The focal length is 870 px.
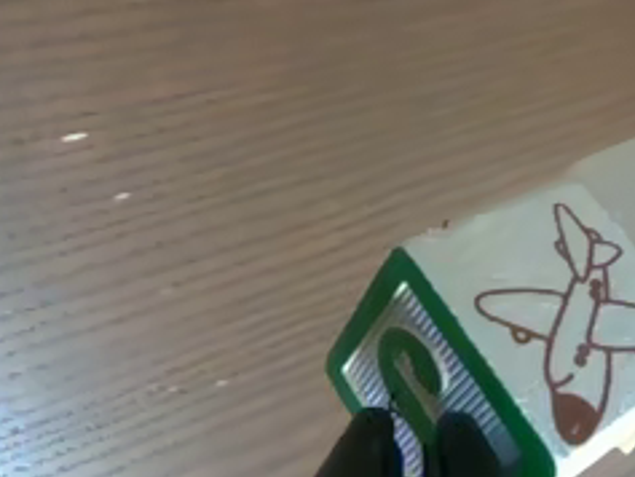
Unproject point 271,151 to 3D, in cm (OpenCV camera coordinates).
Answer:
(-1.1, -2.3, 22.4)

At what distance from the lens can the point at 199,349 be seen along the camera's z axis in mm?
227

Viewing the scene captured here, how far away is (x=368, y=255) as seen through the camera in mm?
252

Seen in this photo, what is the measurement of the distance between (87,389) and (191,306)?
0.030 meters

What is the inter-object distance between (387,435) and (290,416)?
165 mm

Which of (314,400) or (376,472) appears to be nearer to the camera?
(376,472)

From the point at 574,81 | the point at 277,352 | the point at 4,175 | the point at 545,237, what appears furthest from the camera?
the point at 574,81

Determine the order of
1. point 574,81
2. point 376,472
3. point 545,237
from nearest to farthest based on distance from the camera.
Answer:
point 376,472
point 545,237
point 574,81

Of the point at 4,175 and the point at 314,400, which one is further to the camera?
the point at 314,400

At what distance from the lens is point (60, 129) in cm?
19.2

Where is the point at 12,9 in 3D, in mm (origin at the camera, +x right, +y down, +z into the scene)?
(-61, -47, 180)

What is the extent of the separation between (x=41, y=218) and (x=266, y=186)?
5.6cm

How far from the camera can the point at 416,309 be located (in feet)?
0.317

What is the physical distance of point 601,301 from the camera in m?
0.098

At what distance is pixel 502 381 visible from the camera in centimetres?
8.9

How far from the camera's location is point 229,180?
0.719 ft

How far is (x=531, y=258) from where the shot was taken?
0.101 metres

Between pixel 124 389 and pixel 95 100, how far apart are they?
7.0 cm

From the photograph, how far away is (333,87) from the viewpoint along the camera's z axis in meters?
0.230

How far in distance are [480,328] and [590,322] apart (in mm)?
13

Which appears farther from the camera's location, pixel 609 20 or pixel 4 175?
pixel 609 20

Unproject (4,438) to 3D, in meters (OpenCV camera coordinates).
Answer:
(-0.067, 0.043, 0.203)
